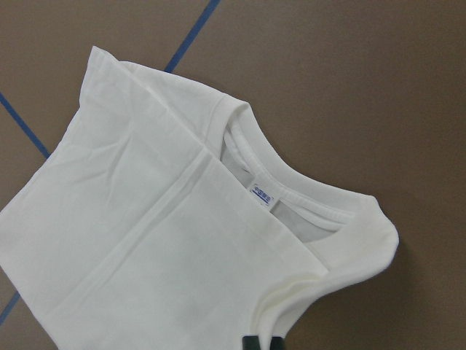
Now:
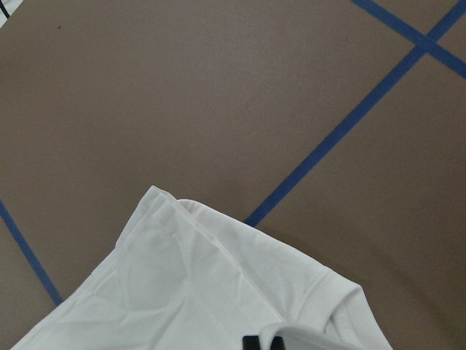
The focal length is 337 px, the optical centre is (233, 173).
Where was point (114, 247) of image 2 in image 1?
[79, 105]
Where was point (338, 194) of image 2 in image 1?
[230, 33]
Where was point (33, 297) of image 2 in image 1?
[31, 155]
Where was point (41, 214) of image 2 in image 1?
[29, 93]
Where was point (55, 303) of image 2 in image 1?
[46, 157]
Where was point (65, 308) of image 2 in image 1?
[52, 156]
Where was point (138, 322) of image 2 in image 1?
[100, 155]
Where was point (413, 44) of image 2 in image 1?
out of view
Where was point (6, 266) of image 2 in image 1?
[11, 136]
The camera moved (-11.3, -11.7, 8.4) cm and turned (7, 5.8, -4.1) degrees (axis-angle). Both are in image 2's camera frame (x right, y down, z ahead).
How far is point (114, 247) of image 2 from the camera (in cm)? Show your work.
Match in image 1: (79, 105)
Lens distortion: small
Without the rotation = (79, 105) rotated by (-7, -5.8, 4.1) degrees = (43, 132)
Disparity in y = 132 − 247 = -115 px
Pixels from centre = 132 − 173 = -41 px
Depth = (focal length × move down − pixels from centre × move ahead) ÷ disparity = (337 × (-11.7) − (-41) × 8.4) ÷ (-115) = (-3942.9 − (-344.4)) ÷ (-115) = -3598.5 ÷ (-115) = 31.3 cm
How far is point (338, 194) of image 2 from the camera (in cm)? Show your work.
Match in image 1: (230, 33)
Lens distortion: small
Without the rotation = (230, 33) rotated by (-7, -5.8, 4.1) degrees = (205, 78)
Disparity in x = 205 − 338 = -133 px
Pixels from centre = 205 − 233 = -28 px
Depth = (focal length × move right − pixels from centre × move ahead) ÷ disparity = (337 × (-11.3) − (-28) × 8.4) ÷ (-133) = (-3808.1 − (-235.2)) ÷ (-133) = -3572.9 ÷ (-133) = 26.9 cm
